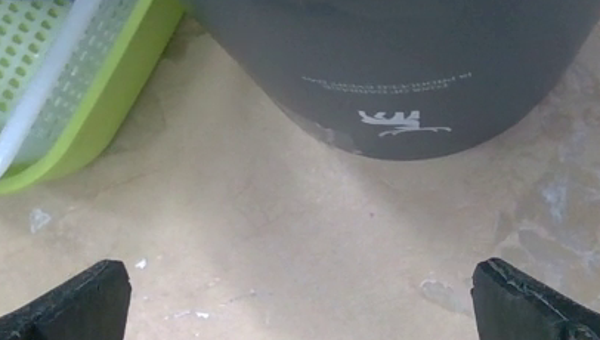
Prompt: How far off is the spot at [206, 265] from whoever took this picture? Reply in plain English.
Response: About 415 millimeters.

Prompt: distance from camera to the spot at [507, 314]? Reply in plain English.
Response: Somewhere near 123 millimeters.

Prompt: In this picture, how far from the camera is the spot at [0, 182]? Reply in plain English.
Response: The spot at [0, 182] sits about 364 millimeters away.

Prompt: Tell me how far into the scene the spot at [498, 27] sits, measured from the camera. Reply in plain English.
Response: The depth is 198 millimeters.

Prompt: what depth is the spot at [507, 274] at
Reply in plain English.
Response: 128 millimeters, roughly.

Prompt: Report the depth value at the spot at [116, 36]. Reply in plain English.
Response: The camera is 361 millimeters from the spot at [116, 36].

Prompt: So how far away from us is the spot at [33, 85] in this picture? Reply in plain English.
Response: Estimated at 344 millimeters.

